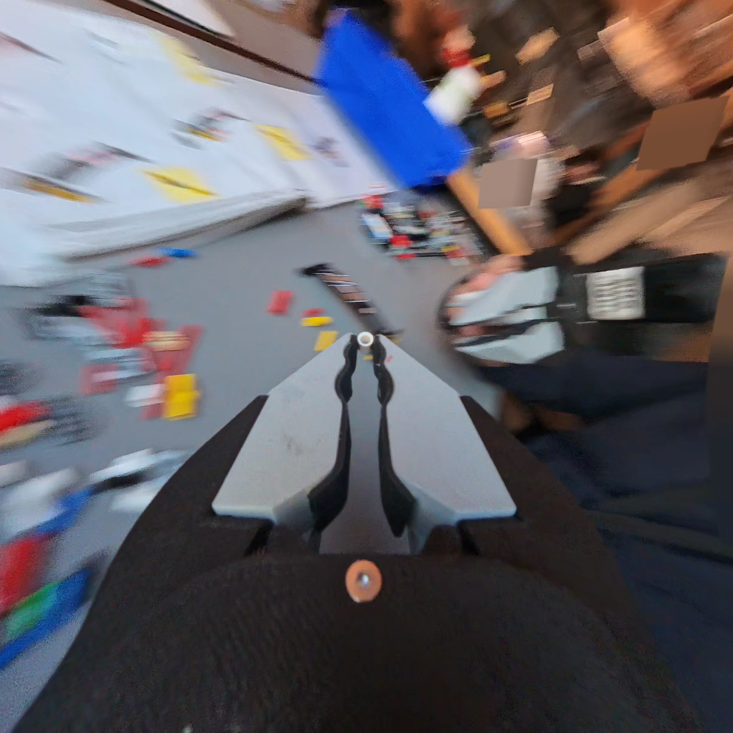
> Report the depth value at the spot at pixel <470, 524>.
6.2 cm.
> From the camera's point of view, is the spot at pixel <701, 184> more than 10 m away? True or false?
False.
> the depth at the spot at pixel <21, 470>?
12.3 cm.
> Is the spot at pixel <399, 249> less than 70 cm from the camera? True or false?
True.
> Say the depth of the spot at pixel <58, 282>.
16.1 cm.
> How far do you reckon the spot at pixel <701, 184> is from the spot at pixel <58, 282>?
692.9 cm.
